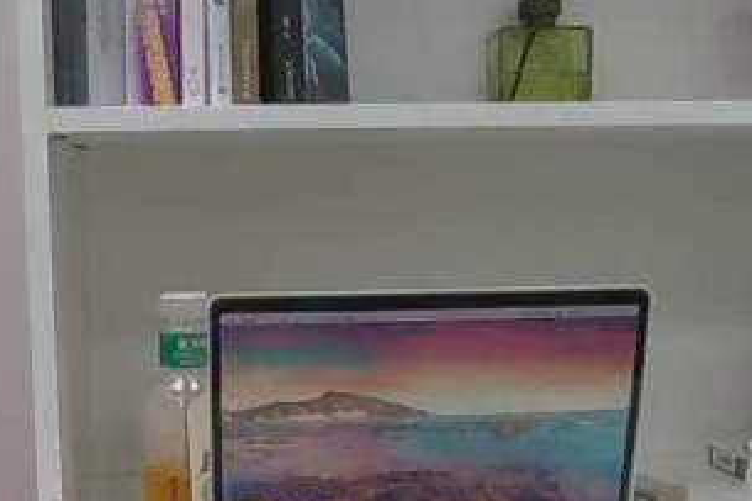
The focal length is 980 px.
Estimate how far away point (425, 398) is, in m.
0.638
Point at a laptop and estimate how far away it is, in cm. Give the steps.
Location: (425, 452)
Edges: (213, 436), (635, 429)
Size in pixels = sqrt((635 - 213)^2 + (436 - 429)^2) = 422 px
True size ≈ 28.4 cm
Depth = focal length * true size / size in pixels = 980 * 28.4 / 422 = 66.0 cm
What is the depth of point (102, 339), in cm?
92.8
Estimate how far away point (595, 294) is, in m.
0.628
